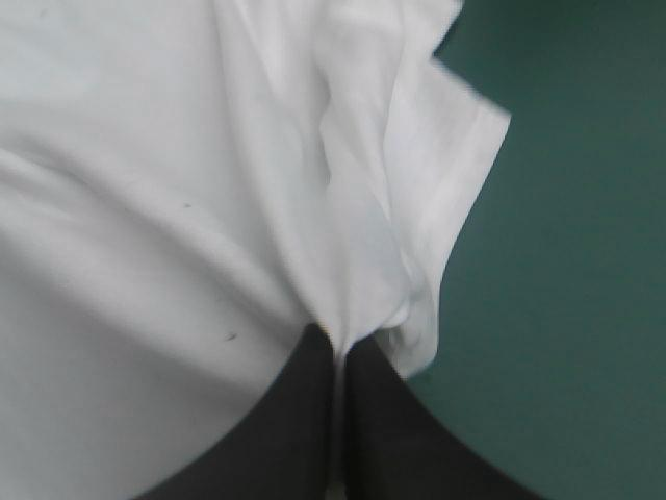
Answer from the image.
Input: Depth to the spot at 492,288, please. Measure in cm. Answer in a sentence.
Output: From where the picture was taken, the spot at 492,288 is about 27.9cm away.
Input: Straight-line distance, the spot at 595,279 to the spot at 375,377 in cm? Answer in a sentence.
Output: The spot at 595,279 and the spot at 375,377 sit about 23.0cm from each other.
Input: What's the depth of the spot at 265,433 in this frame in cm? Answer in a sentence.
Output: The z-distance from the camera to the spot at 265,433 is 7.5cm.
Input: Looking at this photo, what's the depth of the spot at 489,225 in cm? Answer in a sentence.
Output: The photo places the spot at 489,225 at a depth of 28.7cm.
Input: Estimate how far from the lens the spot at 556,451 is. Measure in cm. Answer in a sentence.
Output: The camera is separated from the spot at 556,451 by 26.0cm.
